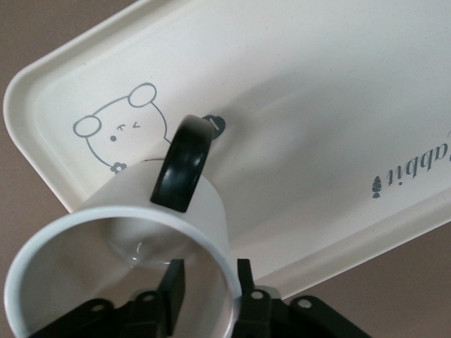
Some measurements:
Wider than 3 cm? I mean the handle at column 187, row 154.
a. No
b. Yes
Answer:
a
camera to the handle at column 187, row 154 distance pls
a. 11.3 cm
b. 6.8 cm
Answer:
a
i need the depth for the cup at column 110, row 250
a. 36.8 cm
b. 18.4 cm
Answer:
b
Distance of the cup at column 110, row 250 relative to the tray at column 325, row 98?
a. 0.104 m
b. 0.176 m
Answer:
b
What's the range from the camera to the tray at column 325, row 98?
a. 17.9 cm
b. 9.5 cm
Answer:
a
